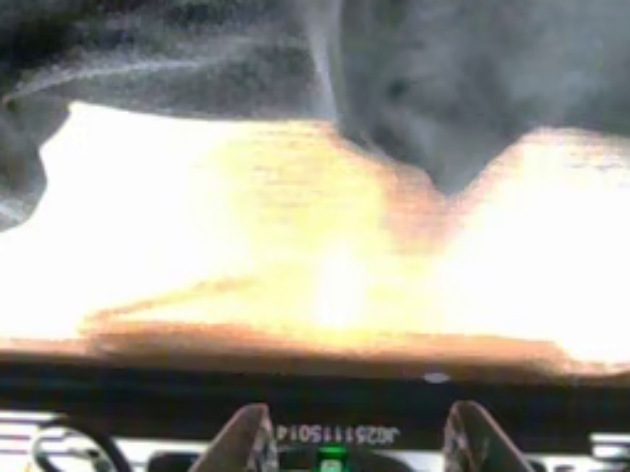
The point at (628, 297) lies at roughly 0.252 m from the camera.
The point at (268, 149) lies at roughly 0.196 m from the camera.
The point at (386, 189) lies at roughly 0.208 m from the camera.
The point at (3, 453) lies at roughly 0.359 m from the camera.
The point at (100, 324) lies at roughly 0.289 m from the camera.
